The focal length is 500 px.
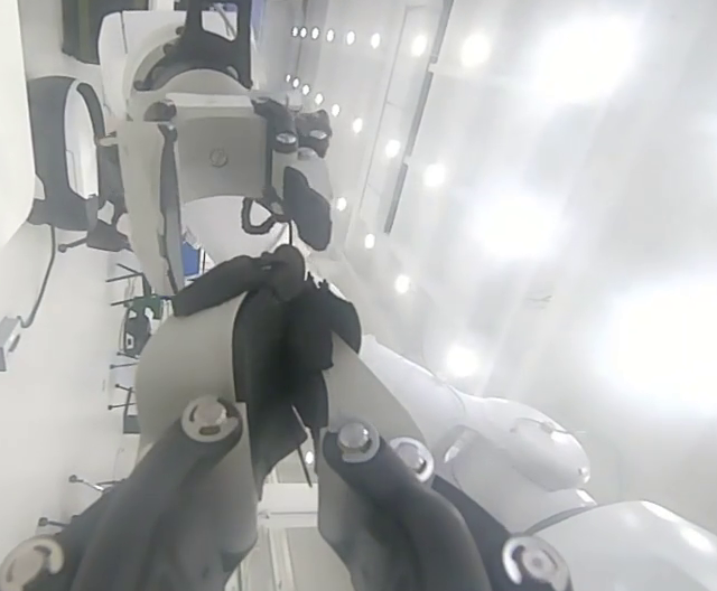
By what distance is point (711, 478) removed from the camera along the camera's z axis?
4516 mm

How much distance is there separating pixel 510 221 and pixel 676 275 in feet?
5.33

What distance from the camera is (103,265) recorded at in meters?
4.03

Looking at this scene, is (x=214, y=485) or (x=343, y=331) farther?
(x=343, y=331)

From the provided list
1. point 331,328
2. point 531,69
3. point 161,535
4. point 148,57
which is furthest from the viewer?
point 531,69

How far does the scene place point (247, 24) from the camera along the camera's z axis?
0.858 ft

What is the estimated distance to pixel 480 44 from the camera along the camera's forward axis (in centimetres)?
613.5

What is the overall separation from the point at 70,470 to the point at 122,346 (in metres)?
1.72

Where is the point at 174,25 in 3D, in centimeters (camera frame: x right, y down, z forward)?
(-10.6, -15.2, 27.4)

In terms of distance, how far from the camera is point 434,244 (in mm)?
6318

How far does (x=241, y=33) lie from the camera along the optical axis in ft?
0.86

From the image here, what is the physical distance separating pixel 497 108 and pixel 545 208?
1358 millimetres

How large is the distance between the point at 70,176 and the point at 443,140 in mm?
4945

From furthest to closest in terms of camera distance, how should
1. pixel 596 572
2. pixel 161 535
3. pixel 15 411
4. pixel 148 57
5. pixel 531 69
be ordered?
pixel 531 69 → pixel 15 411 → pixel 596 572 → pixel 148 57 → pixel 161 535

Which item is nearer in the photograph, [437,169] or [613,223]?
[613,223]

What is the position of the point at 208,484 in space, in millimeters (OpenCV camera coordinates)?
(-26, 32, 80)

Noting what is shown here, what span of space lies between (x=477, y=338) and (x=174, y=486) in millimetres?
6038

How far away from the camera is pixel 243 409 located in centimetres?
9.5

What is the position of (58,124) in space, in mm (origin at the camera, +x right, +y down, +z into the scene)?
(-1377, -773, 2125)

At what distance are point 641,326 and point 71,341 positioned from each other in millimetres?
4800

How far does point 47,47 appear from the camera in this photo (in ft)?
8.45

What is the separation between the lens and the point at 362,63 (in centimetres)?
671.5
